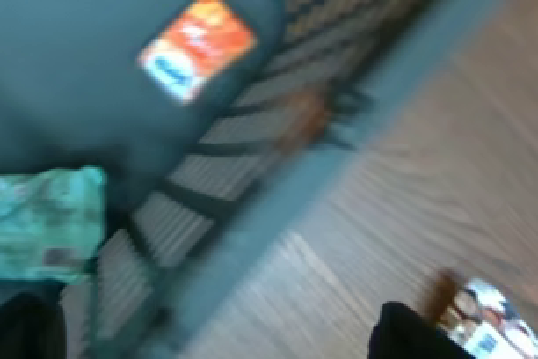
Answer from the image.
<question>Measuring sideways from the light teal packet located at (x=18, y=222), which edge of the frame, left or right, could a ruler reach only in the longest distance?</question>
<answer>right</answer>
<question>After mirroring the image horizontally, which of the two has the larger x coordinate, the light teal packet located at (x=18, y=222) or the orange packet located at (x=204, y=41)?</question>
<answer>the light teal packet</answer>
